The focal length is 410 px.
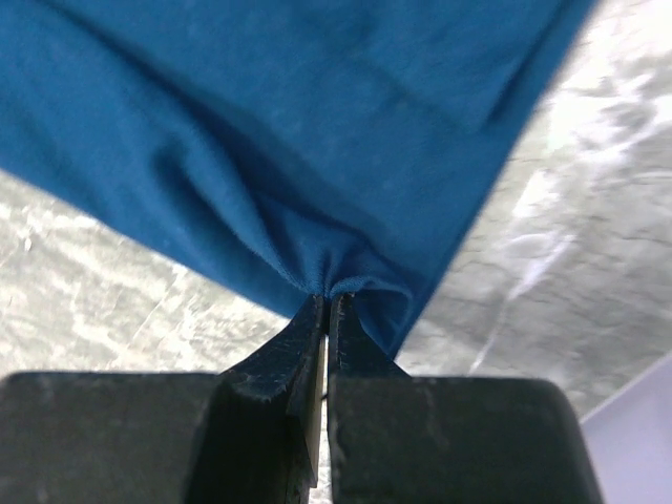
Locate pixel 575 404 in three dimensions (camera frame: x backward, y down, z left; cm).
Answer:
(-16.8, 6.4, -9.5)

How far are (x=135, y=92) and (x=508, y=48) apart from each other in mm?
127

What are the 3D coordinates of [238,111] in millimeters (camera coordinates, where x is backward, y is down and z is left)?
(-148, -49, 38)

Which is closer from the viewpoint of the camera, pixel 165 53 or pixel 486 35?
pixel 486 35

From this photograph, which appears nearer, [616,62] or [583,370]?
[616,62]

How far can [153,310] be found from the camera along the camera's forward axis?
20.3 cm

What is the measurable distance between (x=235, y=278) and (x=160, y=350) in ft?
0.258

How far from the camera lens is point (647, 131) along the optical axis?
120mm

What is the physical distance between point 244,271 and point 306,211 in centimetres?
3.8

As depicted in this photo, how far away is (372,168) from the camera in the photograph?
0.144 m

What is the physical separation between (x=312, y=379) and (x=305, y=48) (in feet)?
0.347

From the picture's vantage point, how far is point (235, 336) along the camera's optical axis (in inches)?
7.78

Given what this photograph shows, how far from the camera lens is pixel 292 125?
0.475 feet

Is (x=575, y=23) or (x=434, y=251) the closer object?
(x=575, y=23)

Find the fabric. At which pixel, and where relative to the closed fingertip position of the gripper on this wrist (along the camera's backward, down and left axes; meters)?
(273, 158), offset (-0.002, -0.052, 0.021)

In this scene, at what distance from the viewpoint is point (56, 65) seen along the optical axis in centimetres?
15.3

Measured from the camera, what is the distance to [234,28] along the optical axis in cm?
13.5

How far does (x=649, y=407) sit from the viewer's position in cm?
15.9
